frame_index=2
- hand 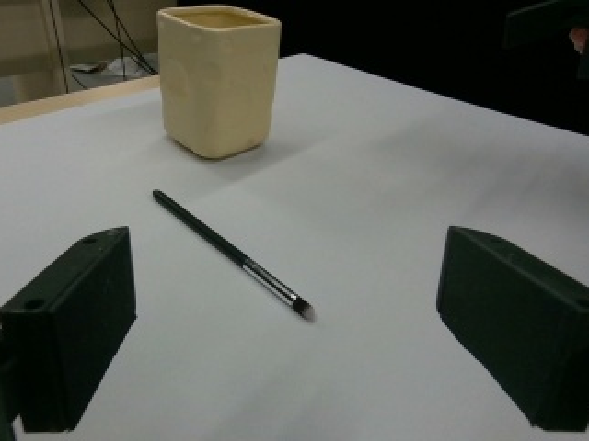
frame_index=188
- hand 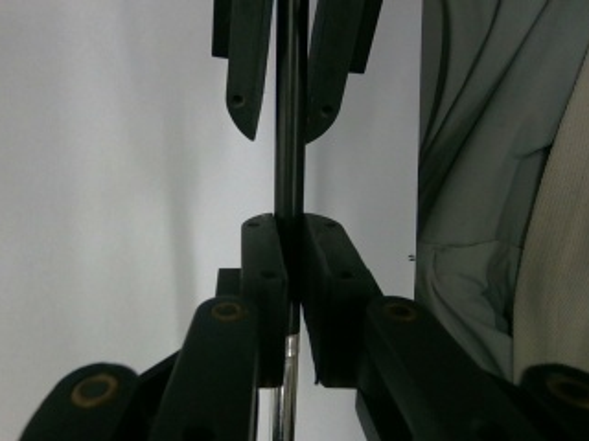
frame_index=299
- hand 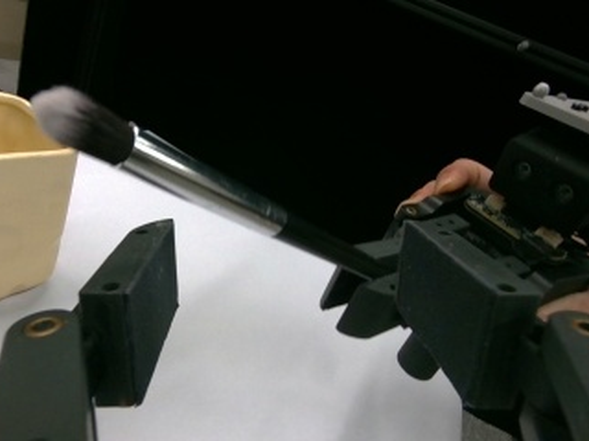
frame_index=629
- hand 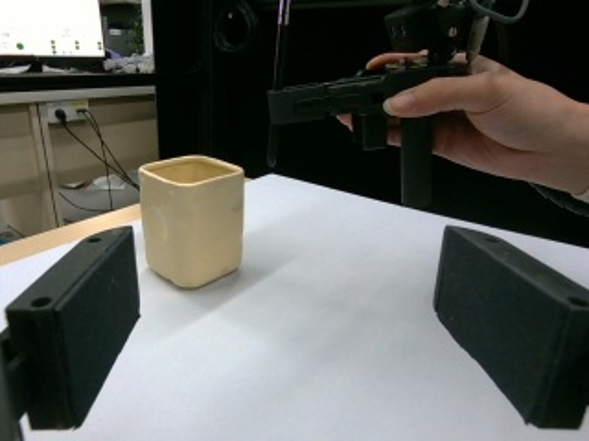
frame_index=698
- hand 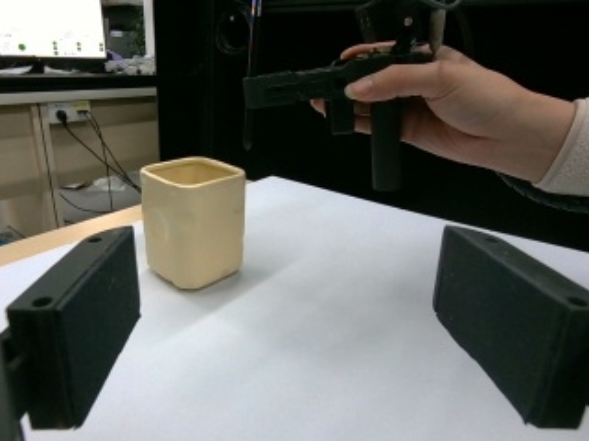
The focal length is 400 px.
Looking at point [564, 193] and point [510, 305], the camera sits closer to point [510, 305].
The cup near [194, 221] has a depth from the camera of 13.5 inches.
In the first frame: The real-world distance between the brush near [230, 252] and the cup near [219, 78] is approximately 5.4 inches.
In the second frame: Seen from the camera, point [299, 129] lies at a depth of 3.5 inches.
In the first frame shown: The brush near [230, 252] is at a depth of 9.8 inches.
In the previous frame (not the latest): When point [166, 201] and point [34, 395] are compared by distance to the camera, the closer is point [34, 395].
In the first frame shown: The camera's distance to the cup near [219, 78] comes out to 11.7 inches.
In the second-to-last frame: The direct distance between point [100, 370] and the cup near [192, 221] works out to 10.7 inches.
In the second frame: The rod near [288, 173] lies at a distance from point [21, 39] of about 5.4 inches.
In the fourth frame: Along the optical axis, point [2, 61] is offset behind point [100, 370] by 58.5 inches.
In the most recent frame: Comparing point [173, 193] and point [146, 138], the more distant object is point [146, 138].
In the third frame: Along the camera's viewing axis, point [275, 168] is 43.2 inches out.
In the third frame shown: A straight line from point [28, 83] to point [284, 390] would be 53.4 inches long.
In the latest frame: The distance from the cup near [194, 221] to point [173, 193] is 1.2 inches.
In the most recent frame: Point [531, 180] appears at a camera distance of 12.7 inches.
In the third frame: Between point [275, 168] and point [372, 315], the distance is 38.7 inches.
